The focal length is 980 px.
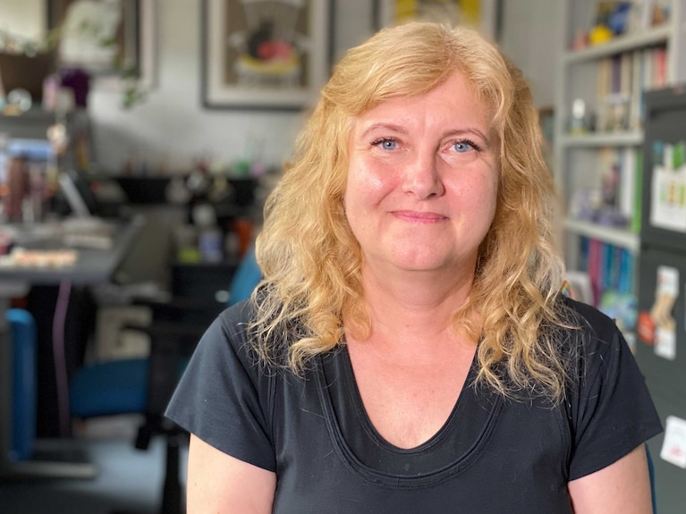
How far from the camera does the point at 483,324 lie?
136 centimetres

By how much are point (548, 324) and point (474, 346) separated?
0.11 metres

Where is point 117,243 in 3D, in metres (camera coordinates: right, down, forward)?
(-0.79, -0.05, 3.45)

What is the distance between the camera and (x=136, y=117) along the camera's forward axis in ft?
19.0

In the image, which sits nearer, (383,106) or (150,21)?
(383,106)

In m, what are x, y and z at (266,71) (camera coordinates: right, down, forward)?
(-0.45, -1.11, 5.82)

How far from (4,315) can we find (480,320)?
2533 millimetres

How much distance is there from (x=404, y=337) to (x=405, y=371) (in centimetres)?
5

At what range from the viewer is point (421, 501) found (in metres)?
1.20

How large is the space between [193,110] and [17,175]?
194 centimetres

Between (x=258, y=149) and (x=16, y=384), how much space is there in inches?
104

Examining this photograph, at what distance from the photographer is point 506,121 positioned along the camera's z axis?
1311 mm

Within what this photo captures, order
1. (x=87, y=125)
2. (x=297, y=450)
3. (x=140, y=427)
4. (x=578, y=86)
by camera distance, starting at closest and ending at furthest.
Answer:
(x=297, y=450) → (x=140, y=427) → (x=578, y=86) → (x=87, y=125)

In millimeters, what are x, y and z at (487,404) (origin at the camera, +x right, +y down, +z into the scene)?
(189, 192, 1276)

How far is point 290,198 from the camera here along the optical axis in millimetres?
1460

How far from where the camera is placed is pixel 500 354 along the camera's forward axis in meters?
1.33

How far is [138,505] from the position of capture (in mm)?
3524

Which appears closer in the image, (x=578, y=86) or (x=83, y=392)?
(x=83, y=392)

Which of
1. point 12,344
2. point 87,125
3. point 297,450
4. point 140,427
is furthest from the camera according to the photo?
point 87,125

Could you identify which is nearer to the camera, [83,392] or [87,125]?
[83,392]

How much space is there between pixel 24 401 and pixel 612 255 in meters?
2.34

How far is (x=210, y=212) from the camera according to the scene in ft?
18.8

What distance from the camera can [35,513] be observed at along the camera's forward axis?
3427 millimetres
